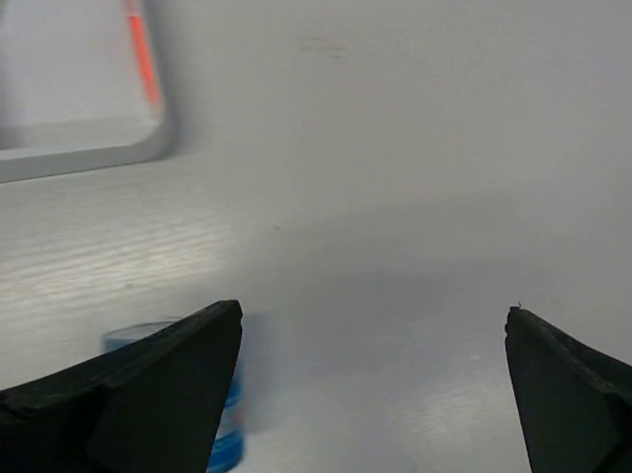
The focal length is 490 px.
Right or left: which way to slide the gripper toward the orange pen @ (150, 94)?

Left

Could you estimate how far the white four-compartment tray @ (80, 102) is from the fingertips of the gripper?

About 22.0 centimeters

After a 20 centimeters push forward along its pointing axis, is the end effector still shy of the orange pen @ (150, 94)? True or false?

False

